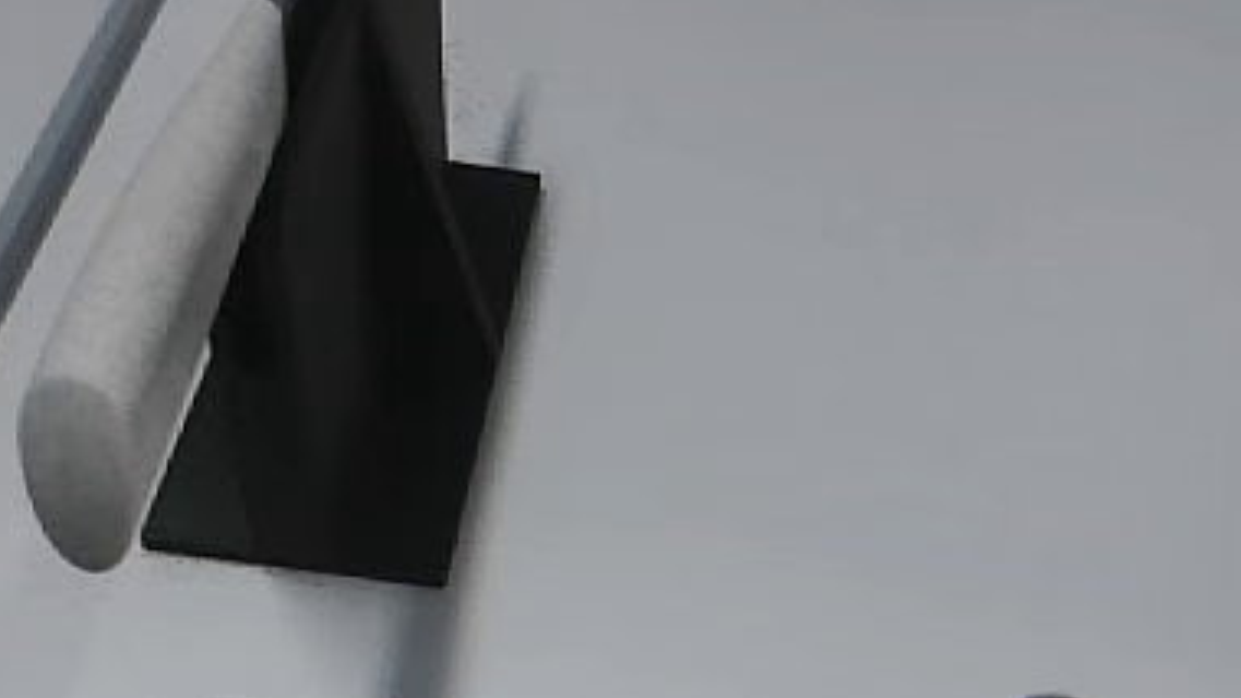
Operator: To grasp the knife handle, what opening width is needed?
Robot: about 24 mm
